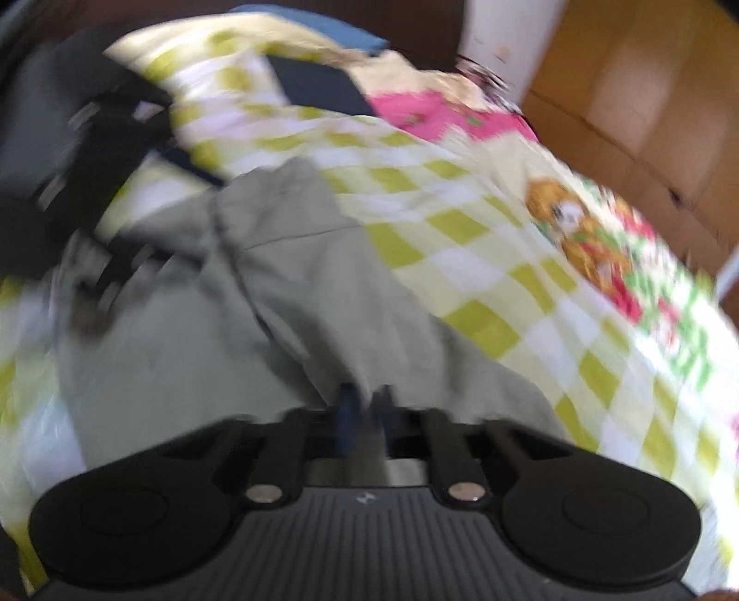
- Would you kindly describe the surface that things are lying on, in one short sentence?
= They are lying on a yellow-green and white checked sheet.
- Q: distance between the spot at pixel (513, 100) and the pants seen at (277, 296)? Use centimeters.
= 228.0
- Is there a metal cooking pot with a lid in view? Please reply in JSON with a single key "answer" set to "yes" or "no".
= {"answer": "no"}
- Hey, which is nearer the camera, the spot at pixel (434, 446) or the spot at pixel (565, 242)?
= spot at pixel (434, 446)
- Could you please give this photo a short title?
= Grey garment on a bed
- Camera-to-pants seen at (277, 296) range? Use centimeters.
= 16.8
